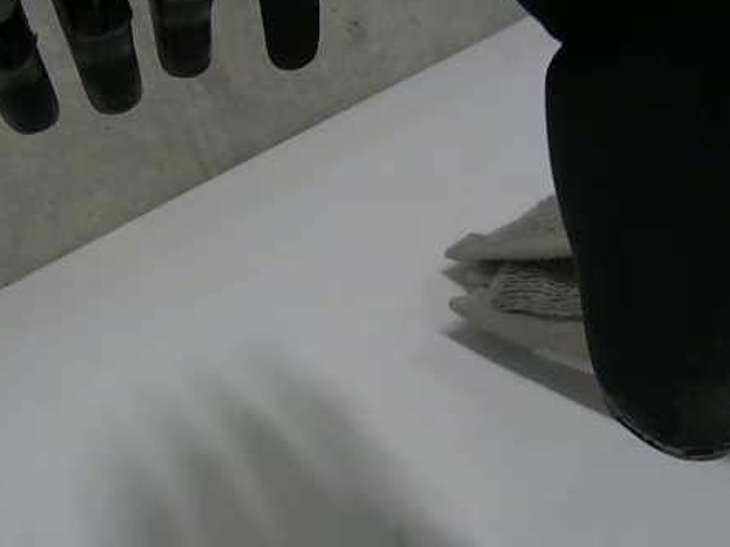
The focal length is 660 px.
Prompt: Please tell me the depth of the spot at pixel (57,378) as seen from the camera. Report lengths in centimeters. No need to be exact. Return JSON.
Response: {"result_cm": 37}

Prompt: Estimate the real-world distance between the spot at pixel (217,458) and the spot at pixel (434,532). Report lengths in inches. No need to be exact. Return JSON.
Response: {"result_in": 4}

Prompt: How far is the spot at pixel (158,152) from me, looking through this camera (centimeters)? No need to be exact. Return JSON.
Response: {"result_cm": 64}

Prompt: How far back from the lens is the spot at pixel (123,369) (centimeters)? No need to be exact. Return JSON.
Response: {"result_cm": 35}

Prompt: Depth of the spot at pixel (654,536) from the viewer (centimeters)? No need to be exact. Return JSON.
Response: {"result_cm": 16}

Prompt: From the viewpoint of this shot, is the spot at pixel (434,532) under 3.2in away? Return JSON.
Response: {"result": false}

